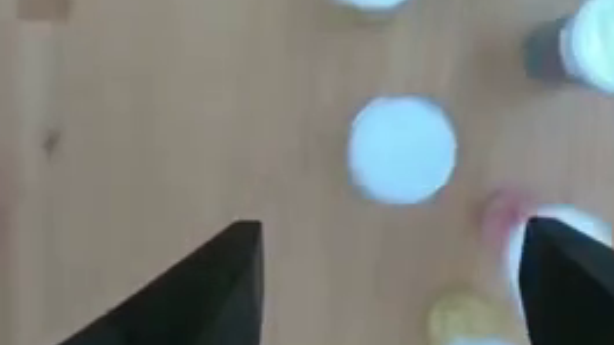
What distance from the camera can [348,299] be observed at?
0.254m

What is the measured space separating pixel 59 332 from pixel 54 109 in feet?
0.294

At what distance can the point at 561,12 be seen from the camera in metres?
0.239

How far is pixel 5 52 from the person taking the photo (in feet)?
0.982

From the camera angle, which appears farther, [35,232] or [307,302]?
[35,232]

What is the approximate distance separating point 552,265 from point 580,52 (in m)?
0.103

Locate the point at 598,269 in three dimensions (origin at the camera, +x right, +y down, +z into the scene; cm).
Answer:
(3.4, 1.1, 8.7)

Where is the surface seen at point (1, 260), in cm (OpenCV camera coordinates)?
(-12.3, 3.5, 30.8)

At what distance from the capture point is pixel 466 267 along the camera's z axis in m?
0.250

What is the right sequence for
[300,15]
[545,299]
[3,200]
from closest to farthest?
[545,299], [300,15], [3,200]

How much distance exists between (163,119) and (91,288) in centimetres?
9.2

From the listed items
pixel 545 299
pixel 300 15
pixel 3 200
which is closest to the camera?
pixel 545 299

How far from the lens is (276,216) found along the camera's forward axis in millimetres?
253

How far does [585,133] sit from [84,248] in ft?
0.639

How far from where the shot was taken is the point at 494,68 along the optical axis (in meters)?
0.243

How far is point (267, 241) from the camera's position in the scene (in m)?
0.255

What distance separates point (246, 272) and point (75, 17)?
0.187 m

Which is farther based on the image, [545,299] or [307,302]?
[307,302]

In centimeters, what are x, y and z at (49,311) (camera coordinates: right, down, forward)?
(-10.3, 5.6, 30.9)

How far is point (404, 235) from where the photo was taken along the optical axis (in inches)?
9.87

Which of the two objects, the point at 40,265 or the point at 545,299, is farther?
the point at 40,265

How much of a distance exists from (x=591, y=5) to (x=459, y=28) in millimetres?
67

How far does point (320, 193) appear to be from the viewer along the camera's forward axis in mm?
251
